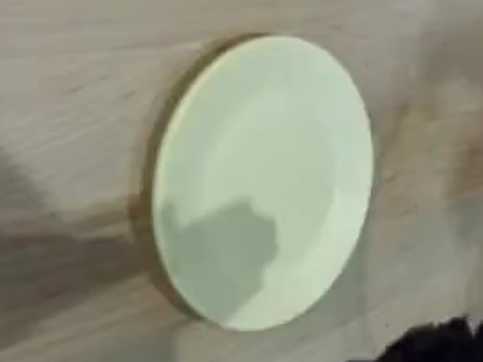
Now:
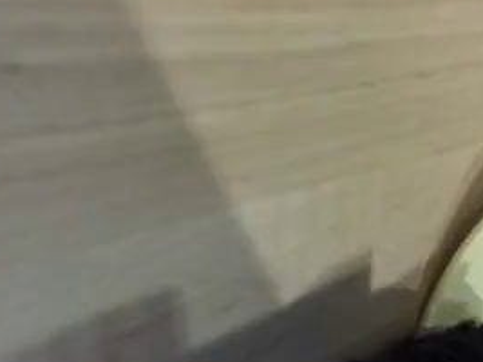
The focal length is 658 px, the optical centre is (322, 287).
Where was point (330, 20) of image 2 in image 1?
out of view
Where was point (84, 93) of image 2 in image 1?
out of view
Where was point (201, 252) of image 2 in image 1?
out of view
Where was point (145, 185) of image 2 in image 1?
out of view
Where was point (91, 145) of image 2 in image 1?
out of view
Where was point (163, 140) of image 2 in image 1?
out of view
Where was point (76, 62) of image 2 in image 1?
out of view
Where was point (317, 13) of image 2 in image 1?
out of view
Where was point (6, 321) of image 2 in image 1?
out of view
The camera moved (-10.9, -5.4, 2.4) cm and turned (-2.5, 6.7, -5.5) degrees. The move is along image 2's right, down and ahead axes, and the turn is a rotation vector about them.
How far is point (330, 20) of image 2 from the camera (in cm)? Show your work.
Same point in image 1: out of view, so can't triangulate
Depth by eye ≈ 11.5 cm
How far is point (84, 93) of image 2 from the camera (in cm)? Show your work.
Same point in image 1: out of view, so can't triangulate
Depth by eye ≈ 8.3 cm
